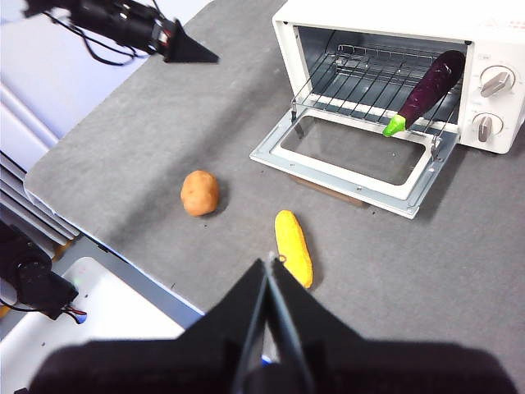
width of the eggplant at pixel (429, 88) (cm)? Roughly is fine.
Approximately 4 cm.
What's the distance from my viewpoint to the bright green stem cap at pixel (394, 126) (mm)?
Roughly 517 mm.
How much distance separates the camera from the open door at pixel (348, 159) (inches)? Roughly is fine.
Depth: 25 in.
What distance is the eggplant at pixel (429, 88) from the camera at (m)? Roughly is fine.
0.51 m.
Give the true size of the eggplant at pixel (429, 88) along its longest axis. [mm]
I'd put the eggplant at pixel (429, 88) at 139 mm.
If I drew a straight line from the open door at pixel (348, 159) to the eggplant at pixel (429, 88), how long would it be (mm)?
Just about 171 mm.
